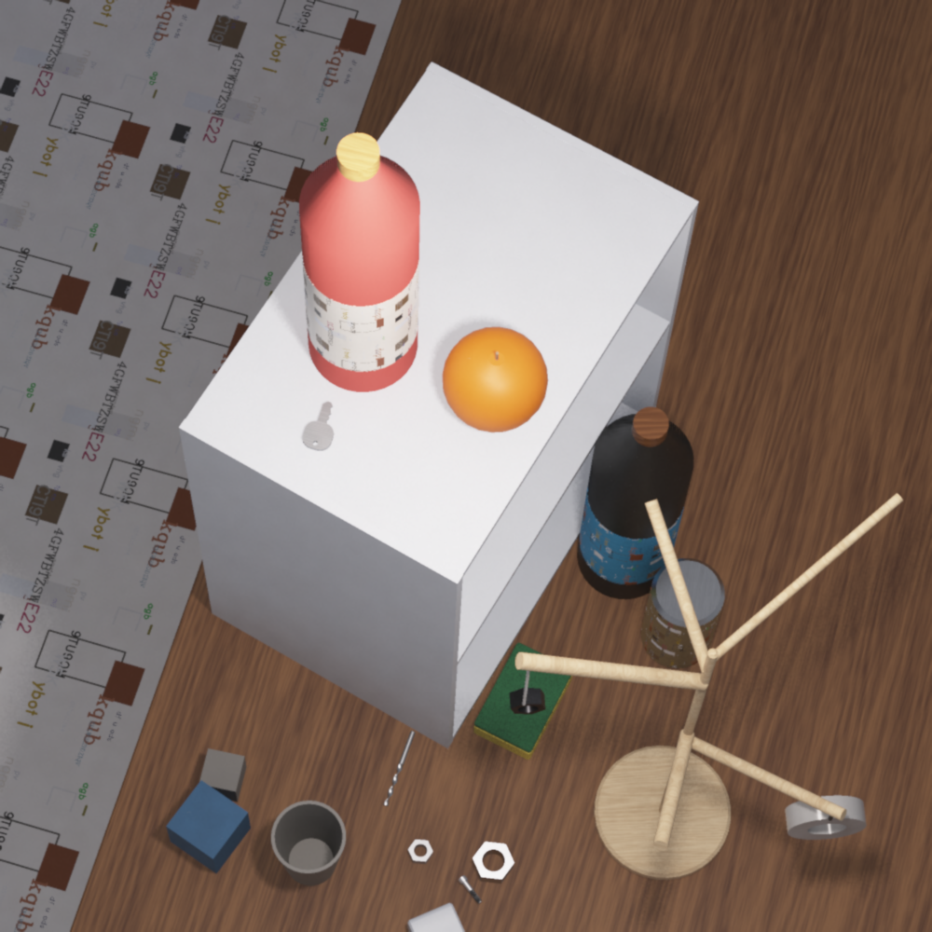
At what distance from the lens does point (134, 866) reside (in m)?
2.517

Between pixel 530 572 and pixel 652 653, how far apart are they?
0.139 metres

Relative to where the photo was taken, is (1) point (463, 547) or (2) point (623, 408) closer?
(1) point (463, 547)

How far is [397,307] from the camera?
2109 mm

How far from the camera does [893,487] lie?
267.7cm

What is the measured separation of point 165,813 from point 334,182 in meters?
0.775

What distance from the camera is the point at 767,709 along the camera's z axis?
2588mm

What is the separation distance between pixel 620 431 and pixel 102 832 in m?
1.147

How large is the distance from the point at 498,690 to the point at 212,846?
29.8cm

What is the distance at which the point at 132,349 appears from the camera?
3532 mm

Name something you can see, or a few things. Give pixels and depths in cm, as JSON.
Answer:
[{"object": "nut", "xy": [531, 701], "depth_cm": 222.9}]

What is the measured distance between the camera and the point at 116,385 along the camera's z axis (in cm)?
351.2

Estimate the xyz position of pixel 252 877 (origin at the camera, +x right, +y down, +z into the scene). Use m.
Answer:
(-0.192, 0.369, 2.515)

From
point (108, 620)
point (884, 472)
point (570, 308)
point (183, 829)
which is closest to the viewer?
point (570, 308)

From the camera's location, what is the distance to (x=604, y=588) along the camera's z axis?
2613 millimetres

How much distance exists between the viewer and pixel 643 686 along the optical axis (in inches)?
102.11

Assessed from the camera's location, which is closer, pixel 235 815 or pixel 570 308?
pixel 570 308

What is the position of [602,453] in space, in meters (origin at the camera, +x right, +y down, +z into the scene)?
(0.118, -0.011, 2.415)
